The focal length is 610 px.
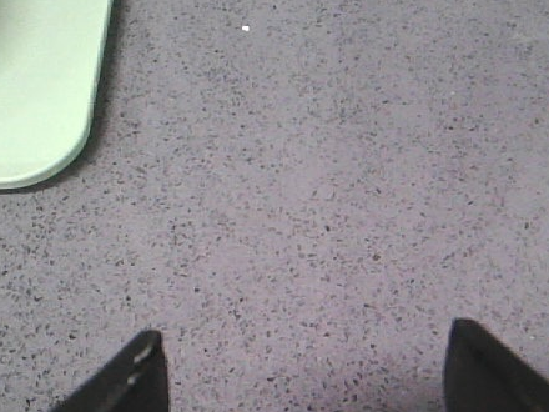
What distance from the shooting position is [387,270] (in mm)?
275

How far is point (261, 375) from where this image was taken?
0.833 ft

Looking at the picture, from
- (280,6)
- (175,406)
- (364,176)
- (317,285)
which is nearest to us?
(175,406)

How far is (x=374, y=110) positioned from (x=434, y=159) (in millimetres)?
43

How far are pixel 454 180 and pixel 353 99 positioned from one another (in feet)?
0.23

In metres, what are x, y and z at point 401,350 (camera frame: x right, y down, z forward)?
(0.053, 0.060, 0.256)

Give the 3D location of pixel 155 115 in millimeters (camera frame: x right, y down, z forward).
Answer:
(-63, -48, 330)

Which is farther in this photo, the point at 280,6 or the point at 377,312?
the point at 280,6

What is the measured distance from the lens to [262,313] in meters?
0.27

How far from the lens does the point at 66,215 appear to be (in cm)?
30.0

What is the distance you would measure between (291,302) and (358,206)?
0.06 m

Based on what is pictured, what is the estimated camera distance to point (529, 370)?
0.09 meters

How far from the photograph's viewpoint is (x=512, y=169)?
30.1cm

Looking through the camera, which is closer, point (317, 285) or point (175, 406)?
point (175, 406)

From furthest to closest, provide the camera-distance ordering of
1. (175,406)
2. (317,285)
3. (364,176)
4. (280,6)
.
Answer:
(280,6)
(364,176)
(317,285)
(175,406)

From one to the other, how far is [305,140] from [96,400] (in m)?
0.24

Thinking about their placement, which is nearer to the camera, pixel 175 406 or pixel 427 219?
pixel 175 406

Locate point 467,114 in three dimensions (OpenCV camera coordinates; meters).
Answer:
(0.102, -0.048, 0.320)

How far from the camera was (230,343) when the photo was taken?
0.26m

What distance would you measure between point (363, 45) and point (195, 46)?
0.318ft

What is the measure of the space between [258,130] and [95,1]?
138mm

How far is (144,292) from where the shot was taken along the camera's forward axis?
27.6 centimetres

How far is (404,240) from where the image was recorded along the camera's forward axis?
283 millimetres
